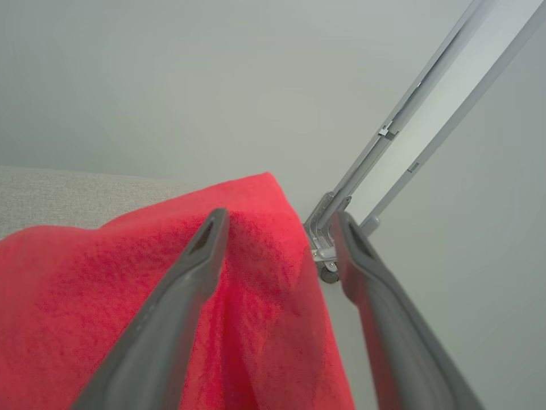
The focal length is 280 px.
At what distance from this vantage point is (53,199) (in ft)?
1.002

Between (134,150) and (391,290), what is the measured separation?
0.616 meters

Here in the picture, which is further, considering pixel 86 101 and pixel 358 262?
pixel 86 101

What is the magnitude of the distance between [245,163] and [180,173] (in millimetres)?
156

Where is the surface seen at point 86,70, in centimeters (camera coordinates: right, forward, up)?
(-31.1, 46.7, 22.4)

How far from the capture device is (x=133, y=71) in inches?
19.48

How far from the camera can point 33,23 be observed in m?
0.402

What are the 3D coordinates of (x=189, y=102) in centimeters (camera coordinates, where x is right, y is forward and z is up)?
(-16.7, 56.2, 20.4)

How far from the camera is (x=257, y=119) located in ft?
2.078

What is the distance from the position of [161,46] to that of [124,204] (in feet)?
1.003

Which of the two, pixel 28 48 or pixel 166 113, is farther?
pixel 166 113

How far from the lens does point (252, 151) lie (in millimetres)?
685

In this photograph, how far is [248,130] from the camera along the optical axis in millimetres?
643

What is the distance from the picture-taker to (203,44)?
0.504 meters

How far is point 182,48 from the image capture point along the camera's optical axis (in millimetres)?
497

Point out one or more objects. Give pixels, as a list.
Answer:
- caster (327, 273)

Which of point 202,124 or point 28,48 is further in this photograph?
point 202,124

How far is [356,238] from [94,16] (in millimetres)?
545
